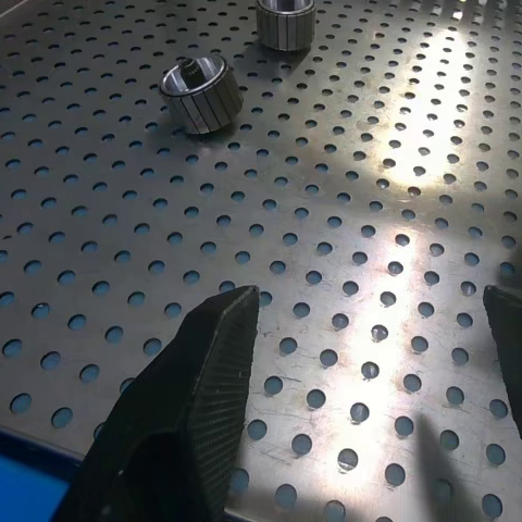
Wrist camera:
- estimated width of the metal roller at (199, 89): 3 cm
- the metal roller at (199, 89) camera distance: 19 cm
